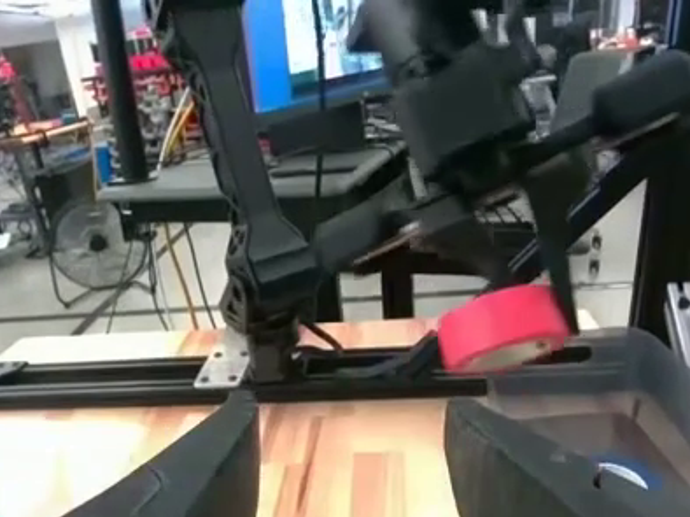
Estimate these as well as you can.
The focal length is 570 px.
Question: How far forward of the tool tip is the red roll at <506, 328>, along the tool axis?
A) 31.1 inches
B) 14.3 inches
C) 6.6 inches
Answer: C)

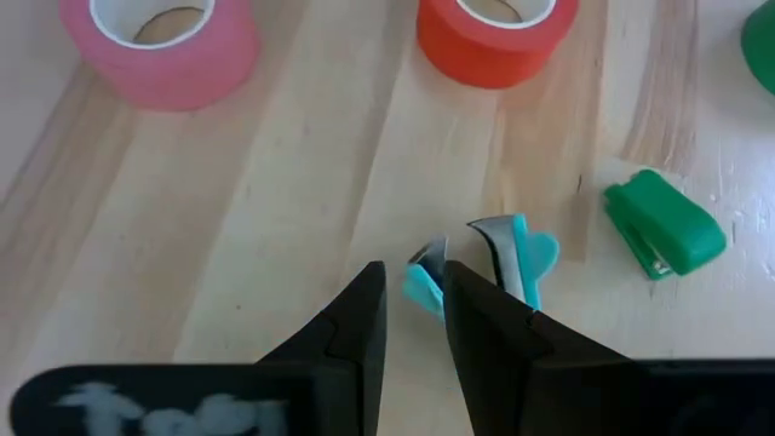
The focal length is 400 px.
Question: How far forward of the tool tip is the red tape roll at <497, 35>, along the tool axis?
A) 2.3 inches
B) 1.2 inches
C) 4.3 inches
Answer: A)

